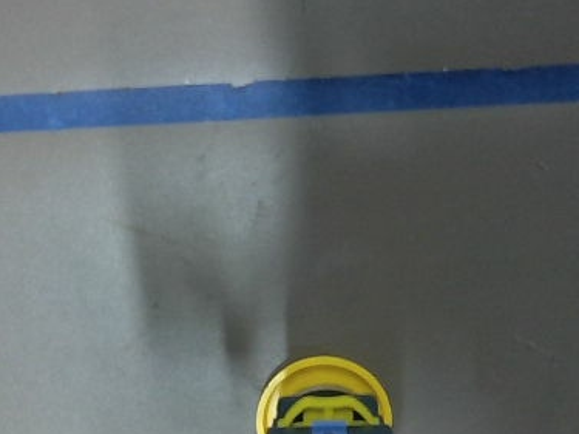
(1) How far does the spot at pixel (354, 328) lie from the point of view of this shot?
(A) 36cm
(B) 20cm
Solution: B
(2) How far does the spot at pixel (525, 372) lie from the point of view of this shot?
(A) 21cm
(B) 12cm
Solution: A
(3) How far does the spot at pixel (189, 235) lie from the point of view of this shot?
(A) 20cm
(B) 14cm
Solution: A
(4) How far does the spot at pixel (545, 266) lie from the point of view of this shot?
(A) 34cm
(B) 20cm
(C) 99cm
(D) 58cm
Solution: B
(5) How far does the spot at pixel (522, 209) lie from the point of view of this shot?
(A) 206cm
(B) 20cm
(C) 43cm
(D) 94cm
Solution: B
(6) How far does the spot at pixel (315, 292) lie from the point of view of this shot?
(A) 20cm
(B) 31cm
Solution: A
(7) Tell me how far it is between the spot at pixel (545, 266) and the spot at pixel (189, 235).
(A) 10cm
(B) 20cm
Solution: A
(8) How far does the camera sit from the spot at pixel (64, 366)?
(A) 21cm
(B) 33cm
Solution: A
